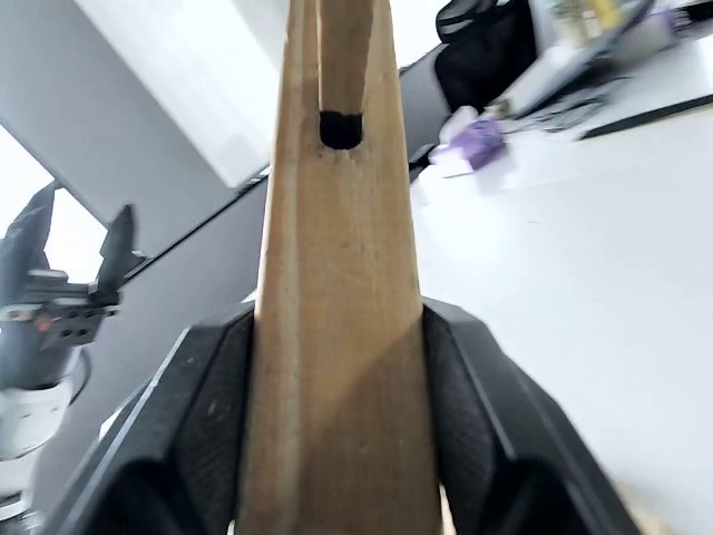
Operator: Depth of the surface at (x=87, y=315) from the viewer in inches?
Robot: 9.6
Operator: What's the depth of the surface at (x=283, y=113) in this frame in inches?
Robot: 3.9
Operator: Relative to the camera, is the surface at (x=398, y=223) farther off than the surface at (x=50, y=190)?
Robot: No
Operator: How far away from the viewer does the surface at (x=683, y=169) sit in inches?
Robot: 13.6
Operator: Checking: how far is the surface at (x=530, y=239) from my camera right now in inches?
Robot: 16.1
